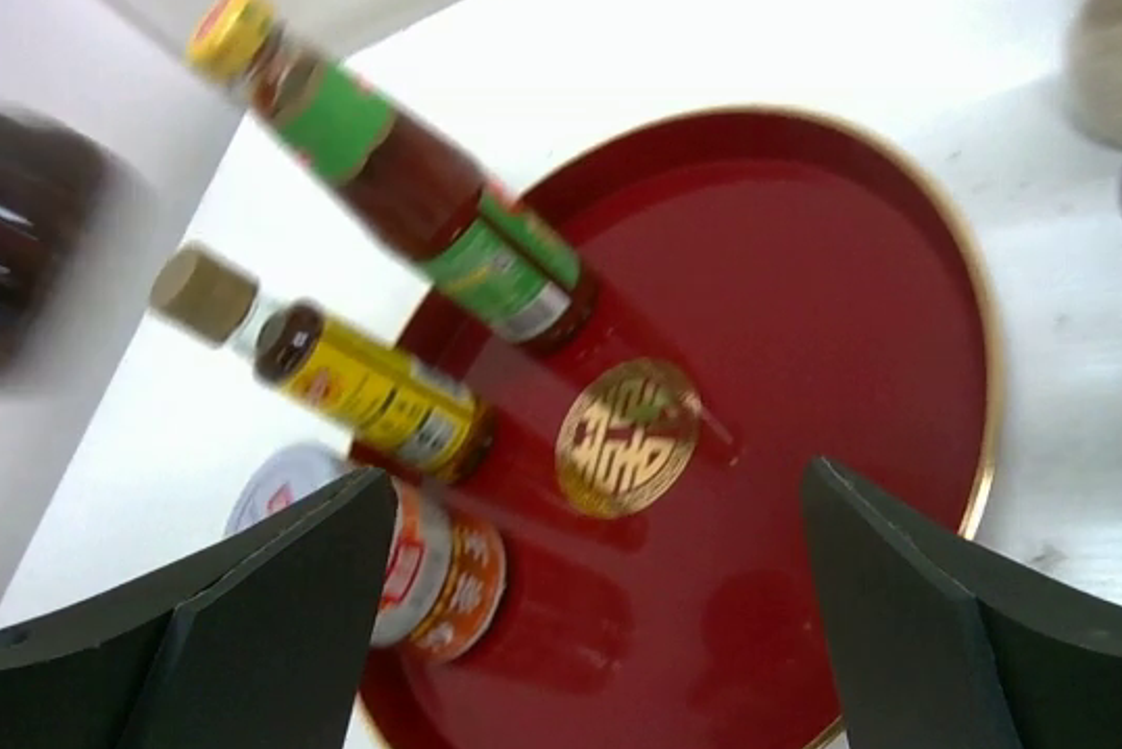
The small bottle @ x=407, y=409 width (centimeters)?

Probably around 3.5 centimeters.

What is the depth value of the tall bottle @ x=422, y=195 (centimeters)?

Roughly 31.4 centimeters.

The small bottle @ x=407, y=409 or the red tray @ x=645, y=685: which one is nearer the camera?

The closer one is the red tray.

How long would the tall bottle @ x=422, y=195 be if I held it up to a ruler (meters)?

About 0.189 meters.

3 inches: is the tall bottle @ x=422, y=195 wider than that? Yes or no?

no

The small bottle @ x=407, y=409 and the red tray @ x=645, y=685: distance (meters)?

Somewhere around 0.150 meters.

